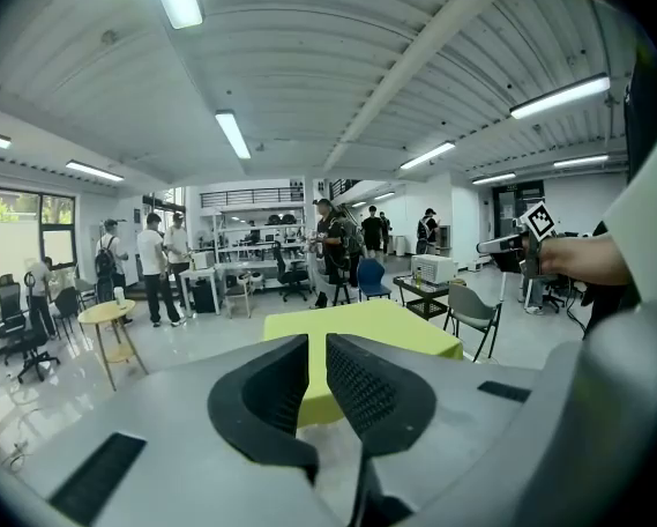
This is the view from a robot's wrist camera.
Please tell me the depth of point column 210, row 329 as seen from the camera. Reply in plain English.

The camera is 2.48 meters from point column 210, row 329.

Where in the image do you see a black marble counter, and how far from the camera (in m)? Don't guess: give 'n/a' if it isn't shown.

n/a

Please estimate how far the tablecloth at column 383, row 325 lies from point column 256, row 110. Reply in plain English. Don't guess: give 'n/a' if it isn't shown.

That's roughly 3.09 meters.

